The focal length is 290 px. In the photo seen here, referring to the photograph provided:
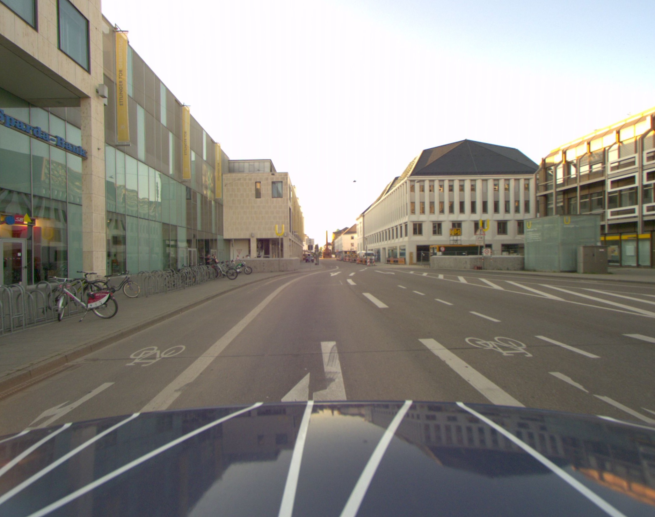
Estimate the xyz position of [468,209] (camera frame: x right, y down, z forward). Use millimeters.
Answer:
(20820, -7243, 44600)

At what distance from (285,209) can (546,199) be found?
32518 millimetres

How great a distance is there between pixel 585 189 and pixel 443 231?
1683 centimetres

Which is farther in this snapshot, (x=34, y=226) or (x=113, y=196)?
(x=113, y=196)

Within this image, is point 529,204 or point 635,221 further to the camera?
point 529,204

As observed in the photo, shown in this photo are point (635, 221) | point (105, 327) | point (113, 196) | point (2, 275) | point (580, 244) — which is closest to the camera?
point (105, 327)

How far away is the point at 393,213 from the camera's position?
5307 cm

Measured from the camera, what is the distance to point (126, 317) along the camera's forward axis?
24.9ft

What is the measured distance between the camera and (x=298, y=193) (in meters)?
48.6

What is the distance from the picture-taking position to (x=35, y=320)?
7.50m

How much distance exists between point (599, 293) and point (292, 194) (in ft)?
139

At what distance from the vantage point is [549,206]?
113ft

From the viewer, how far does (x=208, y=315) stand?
821cm

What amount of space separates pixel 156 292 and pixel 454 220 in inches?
1652

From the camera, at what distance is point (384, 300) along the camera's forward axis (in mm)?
9823

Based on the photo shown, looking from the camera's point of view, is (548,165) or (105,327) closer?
(105,327)

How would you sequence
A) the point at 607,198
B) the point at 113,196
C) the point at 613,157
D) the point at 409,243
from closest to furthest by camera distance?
the point at 113,196 < the point at 607,198 < the point at 613,157 < the point at 409,243

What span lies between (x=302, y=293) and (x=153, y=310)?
18.4 feet

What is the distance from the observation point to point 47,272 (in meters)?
20.2

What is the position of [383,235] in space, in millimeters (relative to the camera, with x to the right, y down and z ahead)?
(11200, -4646, 59582)

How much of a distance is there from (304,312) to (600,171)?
1361 inches

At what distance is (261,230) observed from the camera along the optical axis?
4305 cm

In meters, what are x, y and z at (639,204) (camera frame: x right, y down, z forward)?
(24.76, -4.30, 24.68)
